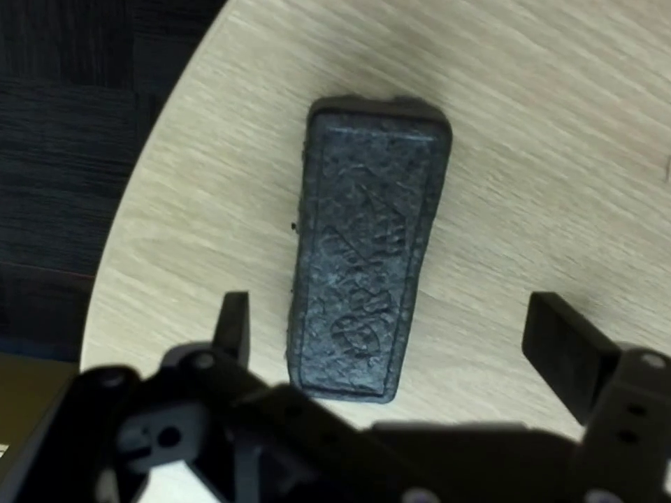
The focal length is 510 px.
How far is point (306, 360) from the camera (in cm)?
21.5
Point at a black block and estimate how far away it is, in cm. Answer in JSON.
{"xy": [377, 147], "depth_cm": 17.3}
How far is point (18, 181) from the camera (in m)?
0.985
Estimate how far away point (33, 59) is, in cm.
87.9
